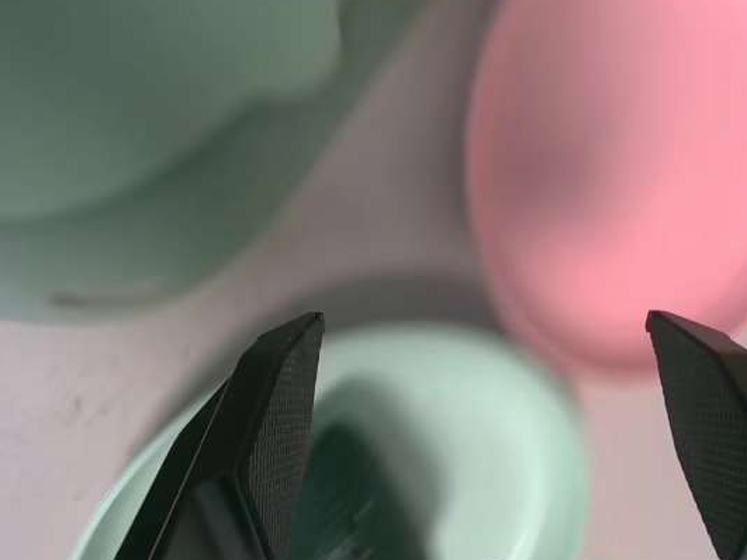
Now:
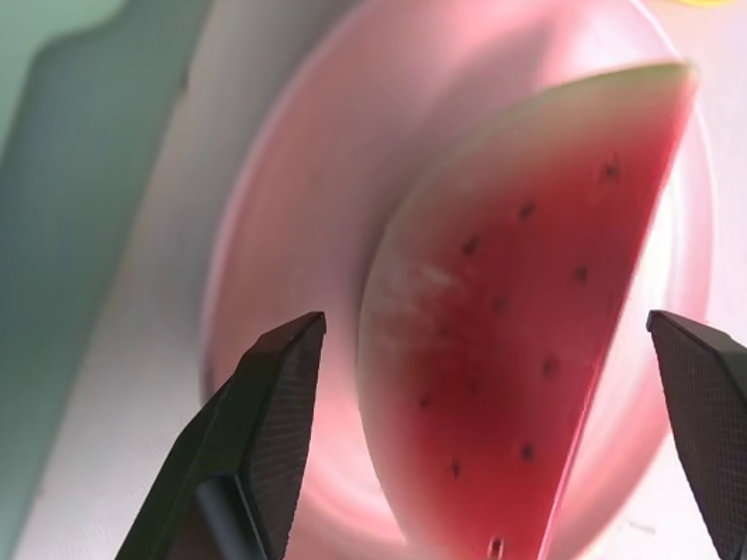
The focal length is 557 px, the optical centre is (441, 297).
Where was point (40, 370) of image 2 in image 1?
[376, 30]
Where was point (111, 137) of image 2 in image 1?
out of view
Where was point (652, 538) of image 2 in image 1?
hidden
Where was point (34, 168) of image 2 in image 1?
out of view
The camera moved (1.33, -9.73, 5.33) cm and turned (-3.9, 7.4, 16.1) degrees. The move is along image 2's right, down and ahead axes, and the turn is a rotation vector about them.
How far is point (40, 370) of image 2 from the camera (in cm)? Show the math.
Match in image 1: (376, 30)
Lens distortion: small
Corrected for the turn = (376, 30) rotated by (3.9, -7.4, -16.1) degrees = (216, 14)
Disparity in y = 14 − 370 = -356 px
Pixels from centre = 14 − 297 = -283 px
Depth = (focal length × move down − pixels from centre × move ahead) / disparity = (557 × (-9.73) − (-283) × 5.33) / (-356) = (-5419.61 − (-1508.39)) / (-356) = -3911.22 / (-356) = 11.0 cm
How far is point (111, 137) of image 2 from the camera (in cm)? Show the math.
Match in image 1: out of view, so can't triangulate
Depth ≈ 10.8 cm
